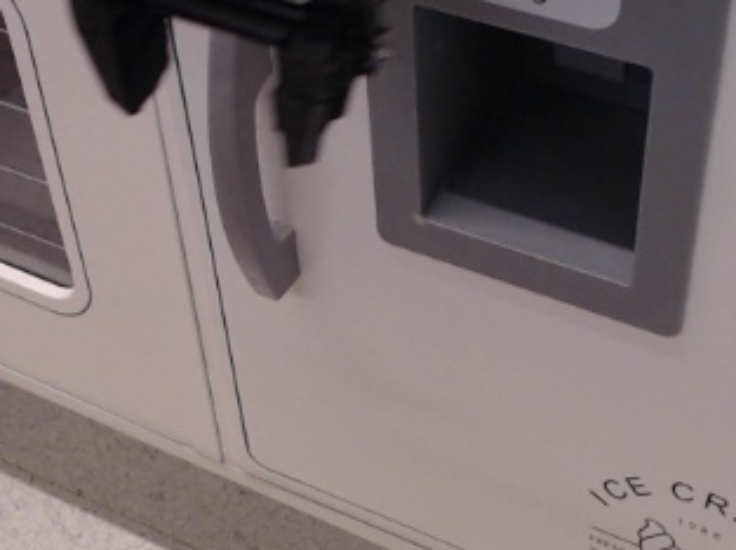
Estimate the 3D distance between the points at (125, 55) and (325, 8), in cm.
7.0
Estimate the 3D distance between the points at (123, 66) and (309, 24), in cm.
6.7
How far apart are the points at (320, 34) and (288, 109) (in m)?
0.03
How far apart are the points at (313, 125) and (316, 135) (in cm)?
0.5
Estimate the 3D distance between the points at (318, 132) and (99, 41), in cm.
6.8
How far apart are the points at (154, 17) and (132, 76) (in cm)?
1.9
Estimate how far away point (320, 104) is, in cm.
39.5
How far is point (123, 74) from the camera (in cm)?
42.1
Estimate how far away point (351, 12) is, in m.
0.39
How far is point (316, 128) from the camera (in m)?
0.41
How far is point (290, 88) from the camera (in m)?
0.39
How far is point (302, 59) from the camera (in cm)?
38.2
